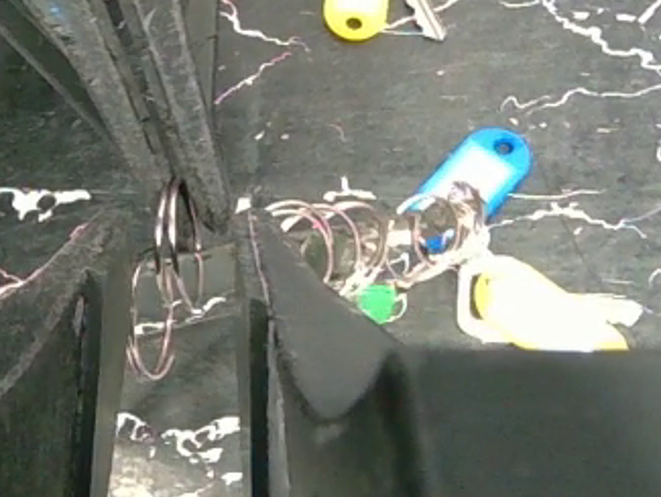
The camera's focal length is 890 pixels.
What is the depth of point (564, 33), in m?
0.30
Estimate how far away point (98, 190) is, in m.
0.30
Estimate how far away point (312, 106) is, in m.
0.30
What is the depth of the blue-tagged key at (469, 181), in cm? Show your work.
Actual size ≈ 2.2 cm
Edges: (445, 159), (497, 208)
Apparent size = √((497 - 445)² + (208 - 159)²) = 71 px
Distance = focal length × actual size / apparent size = 890 × 2.2 / 71 = 27.6 cm
